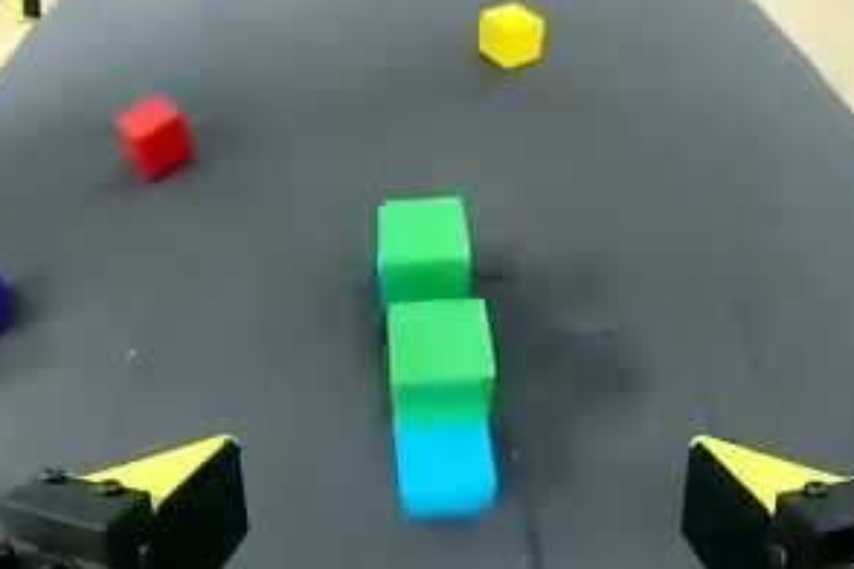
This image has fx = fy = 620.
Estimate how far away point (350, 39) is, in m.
0.412
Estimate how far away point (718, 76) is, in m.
0.415
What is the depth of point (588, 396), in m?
0.236
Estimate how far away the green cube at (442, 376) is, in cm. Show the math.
Physical size ≈ 3.9 cm
Endpoints: (437, 303), (446, 425)
Apparent size = √((446 − 437)² + (425 − 303)²) = 122 px
Distance = focal length × physical size ÷ apparent size = 620 × 3.9 ÷ 122 = 19.8 cm
